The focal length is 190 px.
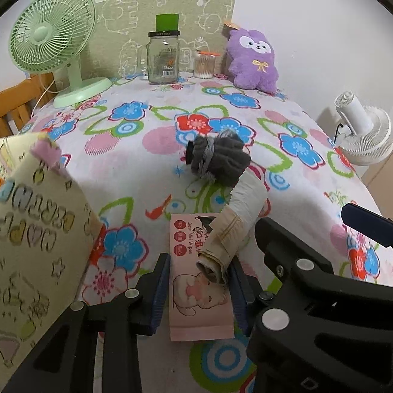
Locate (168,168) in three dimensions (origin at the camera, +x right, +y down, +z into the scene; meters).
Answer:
(-0.030, -0.030, 0.199)

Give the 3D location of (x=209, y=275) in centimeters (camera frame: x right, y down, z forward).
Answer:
(0.8, 4.9, 10.9)

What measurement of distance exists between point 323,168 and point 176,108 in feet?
0.846

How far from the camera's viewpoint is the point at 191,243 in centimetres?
12.5

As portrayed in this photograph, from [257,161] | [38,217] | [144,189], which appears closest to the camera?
[38,217]

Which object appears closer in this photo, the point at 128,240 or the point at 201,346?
the point at 201,346

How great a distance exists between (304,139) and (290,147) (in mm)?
57

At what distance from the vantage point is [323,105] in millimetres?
579

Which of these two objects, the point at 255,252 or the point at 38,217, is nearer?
the point at 38,217

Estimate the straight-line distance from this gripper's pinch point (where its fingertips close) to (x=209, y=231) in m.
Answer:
0.022

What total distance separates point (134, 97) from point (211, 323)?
15.61 inches

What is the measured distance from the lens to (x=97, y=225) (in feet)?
0.452

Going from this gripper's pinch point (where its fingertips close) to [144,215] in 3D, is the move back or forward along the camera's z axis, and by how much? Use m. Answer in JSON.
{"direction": "forward", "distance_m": 0.032}

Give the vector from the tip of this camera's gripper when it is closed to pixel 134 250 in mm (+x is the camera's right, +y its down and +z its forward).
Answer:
(-50, -2, 11)

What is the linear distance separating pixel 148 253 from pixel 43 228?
8.3 centimetres

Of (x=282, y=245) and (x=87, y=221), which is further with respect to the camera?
(x=87, y=221)

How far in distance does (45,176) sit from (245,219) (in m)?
0.121

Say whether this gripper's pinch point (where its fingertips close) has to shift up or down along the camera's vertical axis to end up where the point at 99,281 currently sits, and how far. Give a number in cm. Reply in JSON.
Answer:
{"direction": "down", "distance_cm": 1.9}

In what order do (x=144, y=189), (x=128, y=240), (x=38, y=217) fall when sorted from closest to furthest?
(x=38, y=217) → (x=128, y=240) → (x=144, y=189)

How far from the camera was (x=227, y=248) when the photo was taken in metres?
0.106

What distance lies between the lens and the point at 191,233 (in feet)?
0.425

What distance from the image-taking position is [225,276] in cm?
10.3

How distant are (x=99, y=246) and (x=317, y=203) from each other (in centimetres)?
23.0

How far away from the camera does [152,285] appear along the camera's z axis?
8.2 cm

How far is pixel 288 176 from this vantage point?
0.678 feet

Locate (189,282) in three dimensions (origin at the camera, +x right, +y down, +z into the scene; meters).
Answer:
(-0.004, 0.054, 0.107)

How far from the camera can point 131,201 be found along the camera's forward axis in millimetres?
169
